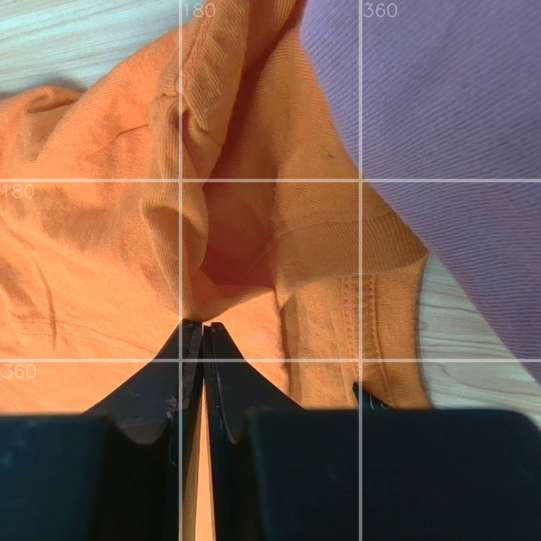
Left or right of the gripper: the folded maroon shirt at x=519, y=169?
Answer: Right, I think.
